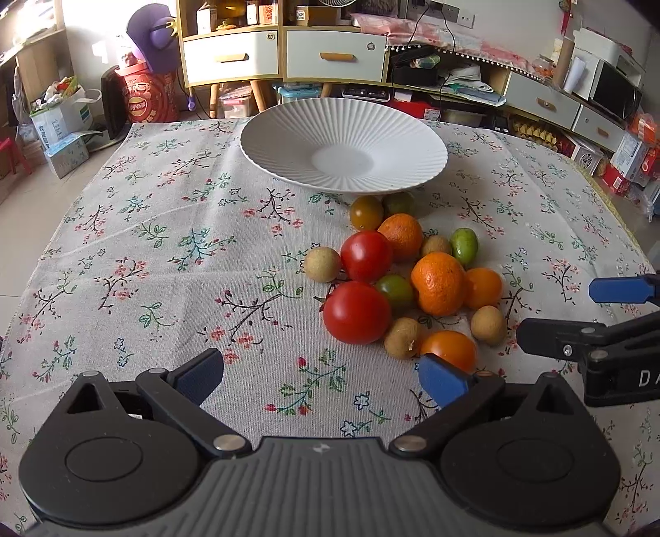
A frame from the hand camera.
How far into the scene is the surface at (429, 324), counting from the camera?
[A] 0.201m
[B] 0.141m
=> A
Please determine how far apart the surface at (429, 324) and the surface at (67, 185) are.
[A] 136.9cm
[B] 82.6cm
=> A
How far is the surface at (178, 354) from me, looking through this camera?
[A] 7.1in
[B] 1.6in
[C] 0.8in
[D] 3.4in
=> A
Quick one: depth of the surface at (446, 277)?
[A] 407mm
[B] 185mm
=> B
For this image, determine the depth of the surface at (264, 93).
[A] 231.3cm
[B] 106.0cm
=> B
